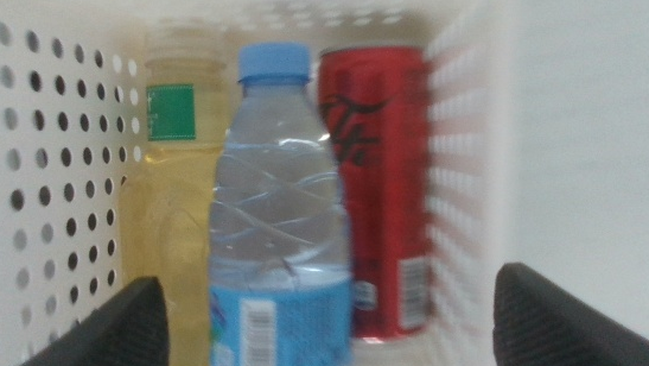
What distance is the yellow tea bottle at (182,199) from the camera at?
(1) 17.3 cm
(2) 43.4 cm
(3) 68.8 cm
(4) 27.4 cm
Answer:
4
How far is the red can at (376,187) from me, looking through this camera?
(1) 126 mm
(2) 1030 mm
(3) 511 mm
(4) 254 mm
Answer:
4
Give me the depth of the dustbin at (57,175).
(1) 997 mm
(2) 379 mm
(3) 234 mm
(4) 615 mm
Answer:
3
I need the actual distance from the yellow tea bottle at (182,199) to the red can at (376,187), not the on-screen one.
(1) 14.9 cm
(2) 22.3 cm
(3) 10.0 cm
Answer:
3
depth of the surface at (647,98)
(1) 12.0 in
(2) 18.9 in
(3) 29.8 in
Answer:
1
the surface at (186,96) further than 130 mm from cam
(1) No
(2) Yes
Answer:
2
